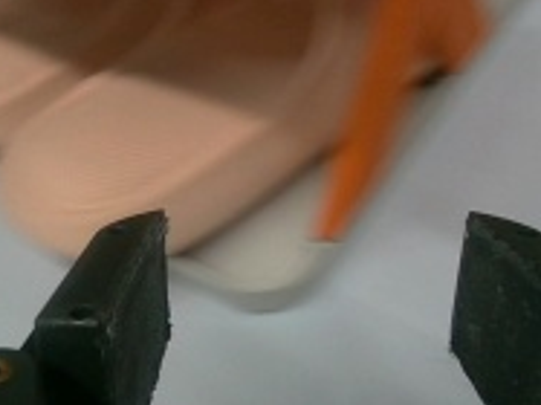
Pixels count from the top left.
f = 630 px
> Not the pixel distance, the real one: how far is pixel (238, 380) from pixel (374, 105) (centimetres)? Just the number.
9.5
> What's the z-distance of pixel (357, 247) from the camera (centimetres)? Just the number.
22.5
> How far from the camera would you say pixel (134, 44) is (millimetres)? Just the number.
271
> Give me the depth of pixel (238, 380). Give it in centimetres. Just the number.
19.3
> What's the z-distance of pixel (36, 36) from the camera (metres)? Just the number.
0.280
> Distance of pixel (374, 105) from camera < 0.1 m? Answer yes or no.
no
